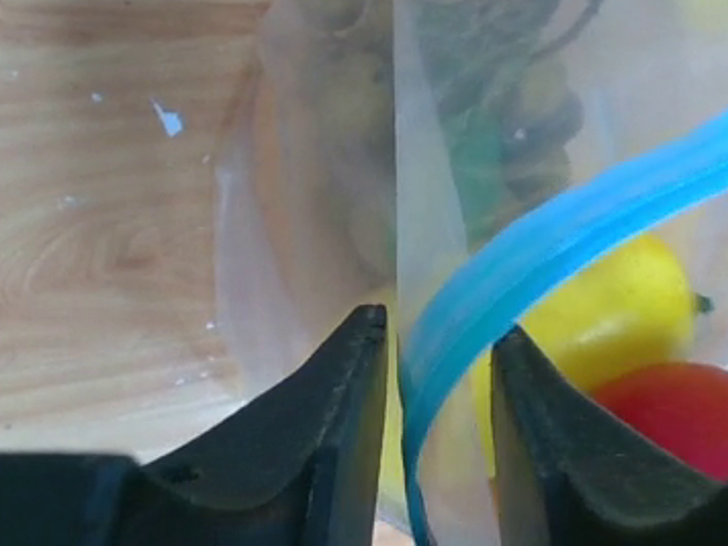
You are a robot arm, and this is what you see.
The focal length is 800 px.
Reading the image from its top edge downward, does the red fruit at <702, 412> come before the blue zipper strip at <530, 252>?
No
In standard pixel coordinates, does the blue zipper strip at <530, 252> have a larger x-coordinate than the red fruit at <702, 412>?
No
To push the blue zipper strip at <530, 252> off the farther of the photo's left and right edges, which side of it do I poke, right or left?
Right
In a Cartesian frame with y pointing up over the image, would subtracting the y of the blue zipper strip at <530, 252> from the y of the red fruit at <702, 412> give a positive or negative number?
Negative
